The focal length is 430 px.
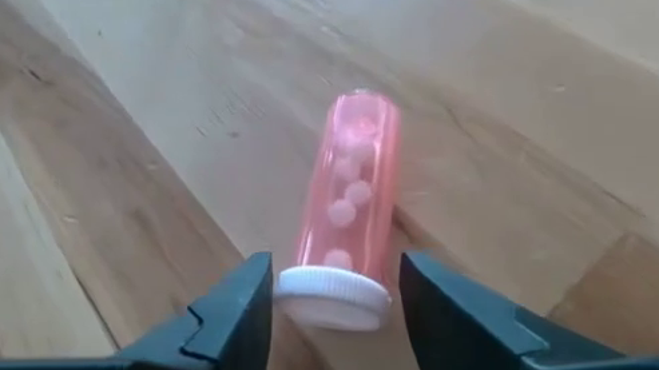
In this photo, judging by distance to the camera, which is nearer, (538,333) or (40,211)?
(538,333)

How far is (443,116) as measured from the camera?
0.14 meters

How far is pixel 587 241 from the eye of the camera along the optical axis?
11.5cm

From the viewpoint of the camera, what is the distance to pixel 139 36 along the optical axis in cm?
18.1

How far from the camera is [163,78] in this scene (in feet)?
0.55

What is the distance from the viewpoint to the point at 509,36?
0.504ft

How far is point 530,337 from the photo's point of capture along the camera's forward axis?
6.5cm

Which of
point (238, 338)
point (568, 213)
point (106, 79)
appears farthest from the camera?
point (106, 79)

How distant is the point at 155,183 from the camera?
0.14m

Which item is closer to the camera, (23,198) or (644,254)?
(644,254)

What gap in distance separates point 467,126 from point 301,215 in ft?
0.19

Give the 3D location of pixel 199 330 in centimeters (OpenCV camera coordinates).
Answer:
(-2.0, 2.2, 6.3)

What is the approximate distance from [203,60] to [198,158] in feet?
0.15

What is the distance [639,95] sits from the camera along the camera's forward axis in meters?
0.14

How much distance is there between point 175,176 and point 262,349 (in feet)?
0.25

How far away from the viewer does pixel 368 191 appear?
0.12 meters

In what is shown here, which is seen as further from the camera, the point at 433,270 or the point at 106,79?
the point at 106,79

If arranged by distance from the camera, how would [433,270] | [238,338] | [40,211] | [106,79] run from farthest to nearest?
[106,79]
[40,211]
[433,270]
[238,338]

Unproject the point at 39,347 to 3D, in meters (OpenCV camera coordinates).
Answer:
(-0.083, 0.047, 0.116)

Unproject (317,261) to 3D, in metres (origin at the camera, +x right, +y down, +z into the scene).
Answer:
(-0.003, 0.020, 0.115)

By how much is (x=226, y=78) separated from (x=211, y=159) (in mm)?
37

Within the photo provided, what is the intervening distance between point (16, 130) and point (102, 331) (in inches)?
3.85

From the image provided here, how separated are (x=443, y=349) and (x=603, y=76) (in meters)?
0.11
